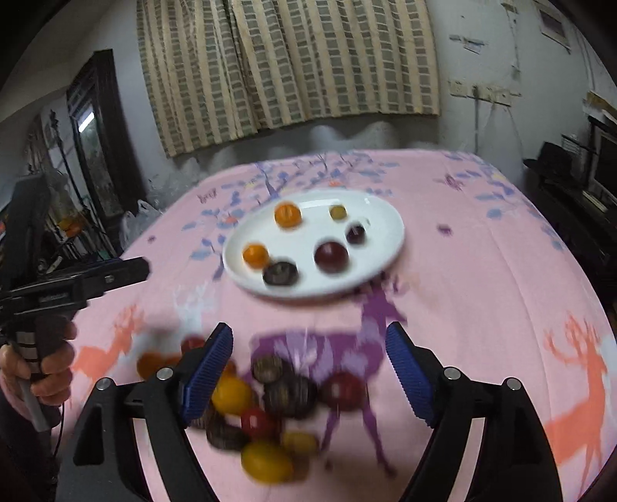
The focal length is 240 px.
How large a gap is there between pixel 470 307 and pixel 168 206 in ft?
4.62

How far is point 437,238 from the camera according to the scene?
0.31 m

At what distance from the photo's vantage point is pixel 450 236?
11.90 inches

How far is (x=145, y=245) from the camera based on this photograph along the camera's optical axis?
1.521ft

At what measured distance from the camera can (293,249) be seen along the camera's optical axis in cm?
34.7

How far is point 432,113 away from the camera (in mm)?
713

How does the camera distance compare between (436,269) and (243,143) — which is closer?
(436,269)

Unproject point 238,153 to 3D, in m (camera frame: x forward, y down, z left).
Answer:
(1.125, -0.576, 0.376)

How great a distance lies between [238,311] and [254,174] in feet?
1.59

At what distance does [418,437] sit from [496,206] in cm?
39.4

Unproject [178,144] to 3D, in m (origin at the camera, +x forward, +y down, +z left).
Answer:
(1.065, -0.663, 0.739)

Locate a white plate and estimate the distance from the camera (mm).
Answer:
[381,239], 314 mm

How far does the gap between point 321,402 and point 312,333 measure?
8.2cm

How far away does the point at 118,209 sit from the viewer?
125.5 centimetres

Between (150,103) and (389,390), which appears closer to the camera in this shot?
(389,390)

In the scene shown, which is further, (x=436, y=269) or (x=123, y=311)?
(x=123, y=311)

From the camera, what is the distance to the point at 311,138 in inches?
40.12

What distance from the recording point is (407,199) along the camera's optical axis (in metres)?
0.41
